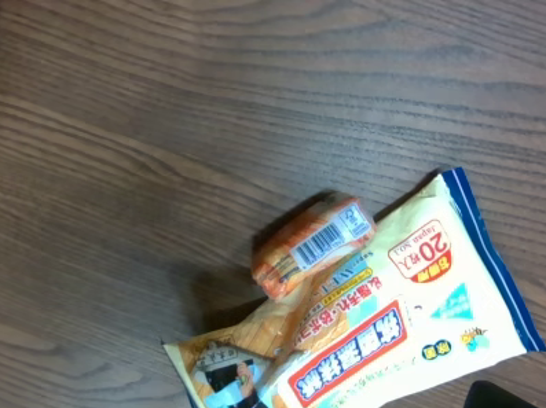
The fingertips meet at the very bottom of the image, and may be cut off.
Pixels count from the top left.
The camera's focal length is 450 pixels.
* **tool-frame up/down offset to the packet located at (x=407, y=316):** down: 9.1 cm
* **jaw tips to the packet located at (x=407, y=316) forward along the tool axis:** 16.5 cm
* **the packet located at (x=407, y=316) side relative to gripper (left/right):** right
